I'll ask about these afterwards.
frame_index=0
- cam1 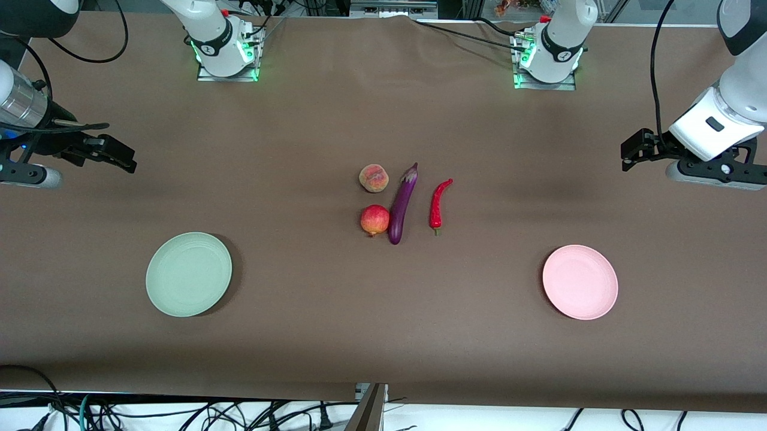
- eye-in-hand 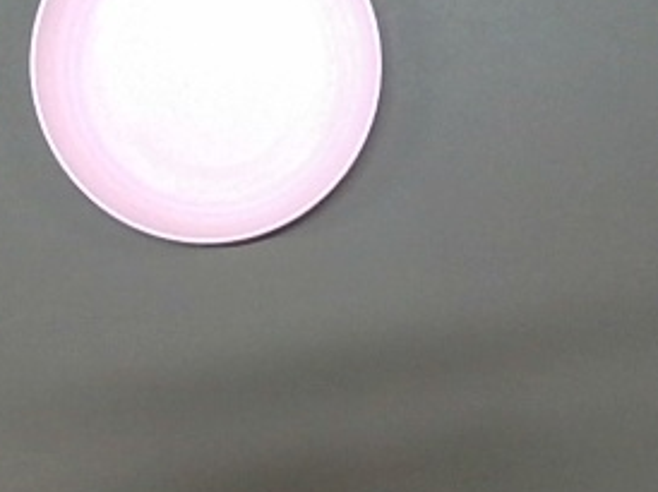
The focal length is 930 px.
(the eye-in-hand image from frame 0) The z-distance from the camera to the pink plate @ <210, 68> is 0.532 metres.
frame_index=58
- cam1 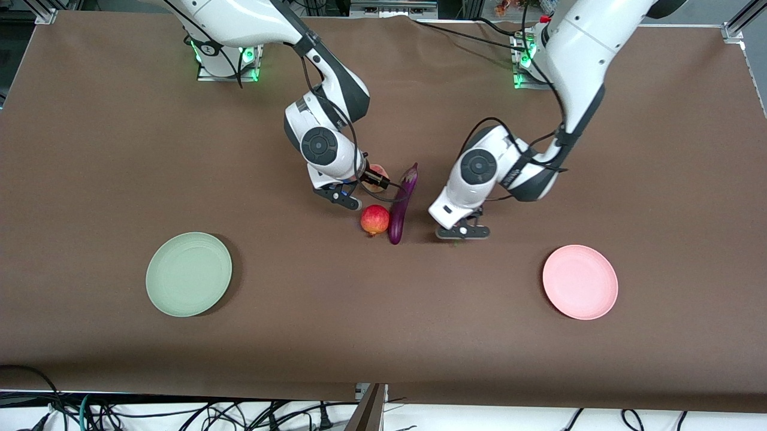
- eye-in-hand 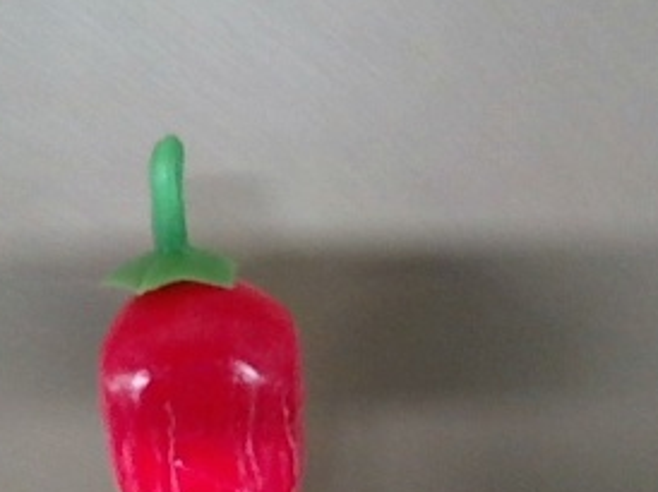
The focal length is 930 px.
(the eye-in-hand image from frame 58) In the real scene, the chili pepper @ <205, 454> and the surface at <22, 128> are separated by 0.075 metres, point to point.
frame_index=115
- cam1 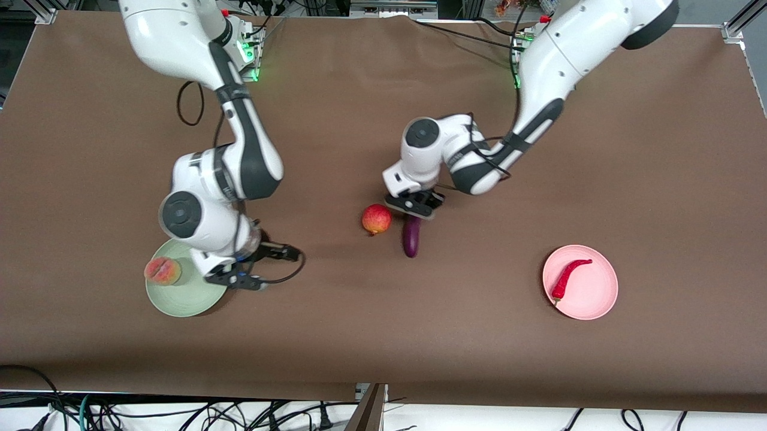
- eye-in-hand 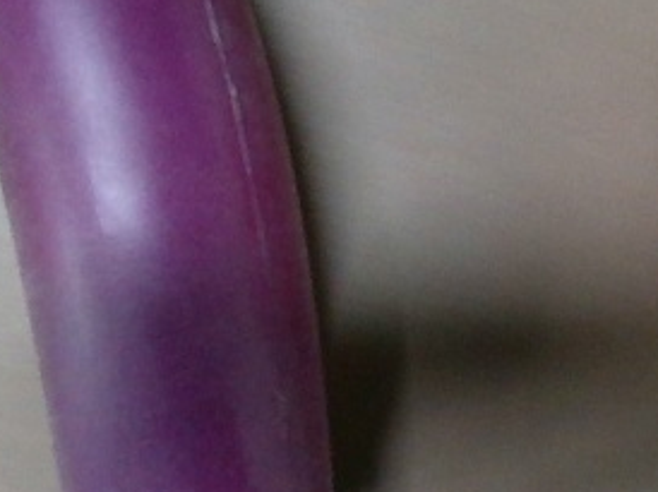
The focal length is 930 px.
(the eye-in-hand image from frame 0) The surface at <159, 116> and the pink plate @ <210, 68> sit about 0.040 metres from each other.
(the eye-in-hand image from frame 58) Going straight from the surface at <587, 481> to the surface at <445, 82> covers 0.080 metres.
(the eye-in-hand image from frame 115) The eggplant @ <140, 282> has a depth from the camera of 0.101 metres.
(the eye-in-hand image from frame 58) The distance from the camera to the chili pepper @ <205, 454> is 0.122 metres.
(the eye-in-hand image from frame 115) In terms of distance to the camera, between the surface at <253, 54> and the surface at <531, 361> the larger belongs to the surface at <531, 361>.
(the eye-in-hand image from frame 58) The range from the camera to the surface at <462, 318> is 0.173 metres.
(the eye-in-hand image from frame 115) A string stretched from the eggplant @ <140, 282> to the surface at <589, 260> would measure 0.078 metres.
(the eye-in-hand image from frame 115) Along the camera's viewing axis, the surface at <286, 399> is 0.111 metres out.
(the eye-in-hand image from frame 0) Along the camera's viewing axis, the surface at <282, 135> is 0.535 metres out.
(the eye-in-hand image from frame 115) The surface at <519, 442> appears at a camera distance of 0.152 metres.
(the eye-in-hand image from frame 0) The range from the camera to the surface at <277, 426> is 0.561 metres.
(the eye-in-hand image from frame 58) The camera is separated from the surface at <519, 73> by 0.166 metres.
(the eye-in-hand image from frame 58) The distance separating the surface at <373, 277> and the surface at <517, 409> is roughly 0.037 metres.
